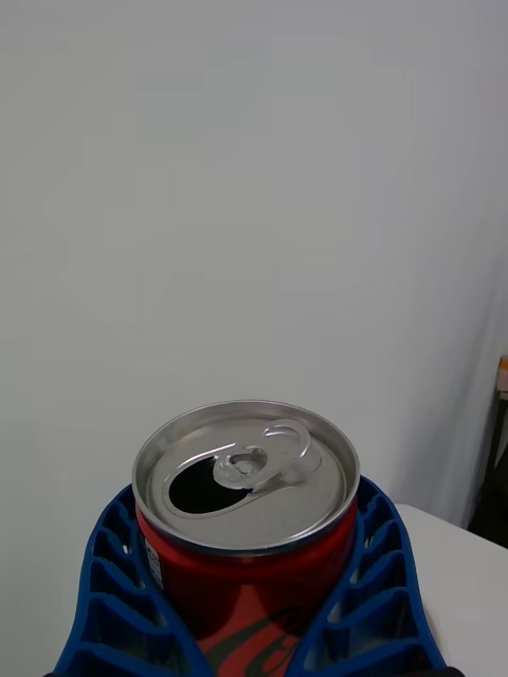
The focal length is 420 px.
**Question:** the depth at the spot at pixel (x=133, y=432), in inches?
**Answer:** 11.2

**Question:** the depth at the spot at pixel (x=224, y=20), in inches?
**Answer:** 10.9

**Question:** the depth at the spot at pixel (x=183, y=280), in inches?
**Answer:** 11.4

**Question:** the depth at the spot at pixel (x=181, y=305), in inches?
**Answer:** 11.6

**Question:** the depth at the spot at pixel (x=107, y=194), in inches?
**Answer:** 9.3

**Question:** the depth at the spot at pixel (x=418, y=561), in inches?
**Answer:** 26.3

